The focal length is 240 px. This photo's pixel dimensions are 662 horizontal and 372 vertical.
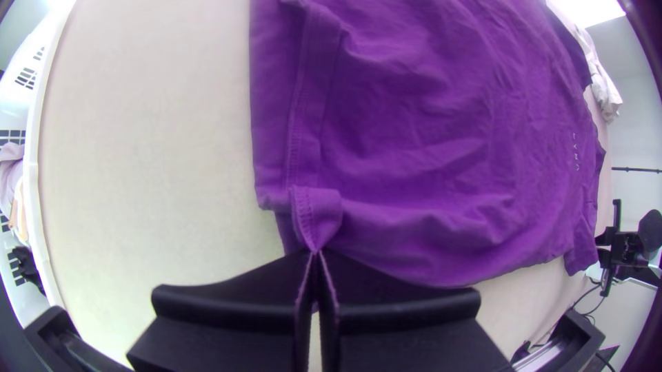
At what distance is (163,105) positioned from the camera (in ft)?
0.440

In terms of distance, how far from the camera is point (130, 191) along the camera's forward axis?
0.134 metres

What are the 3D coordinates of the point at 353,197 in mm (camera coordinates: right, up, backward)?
(24, -4, -147)

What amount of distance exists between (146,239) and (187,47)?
143mm

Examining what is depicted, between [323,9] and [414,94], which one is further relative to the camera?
[414,94]

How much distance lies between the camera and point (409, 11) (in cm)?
14.3

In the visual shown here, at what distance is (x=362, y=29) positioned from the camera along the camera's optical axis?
0.142 meters

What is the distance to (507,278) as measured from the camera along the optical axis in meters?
0.179

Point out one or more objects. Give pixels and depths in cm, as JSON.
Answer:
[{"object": "stitched hem", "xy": [314, 156], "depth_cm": 14.3}]

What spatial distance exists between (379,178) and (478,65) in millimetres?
142

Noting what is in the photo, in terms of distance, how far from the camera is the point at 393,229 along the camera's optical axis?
14.1 cm

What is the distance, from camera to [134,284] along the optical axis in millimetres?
137

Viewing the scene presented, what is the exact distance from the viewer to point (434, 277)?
153mm

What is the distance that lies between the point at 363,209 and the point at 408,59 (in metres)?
0.110

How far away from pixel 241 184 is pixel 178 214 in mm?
49

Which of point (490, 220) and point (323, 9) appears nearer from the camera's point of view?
point (323, 9)

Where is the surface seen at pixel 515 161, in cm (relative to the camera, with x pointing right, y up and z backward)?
(18.0, 2.6, -15.5)
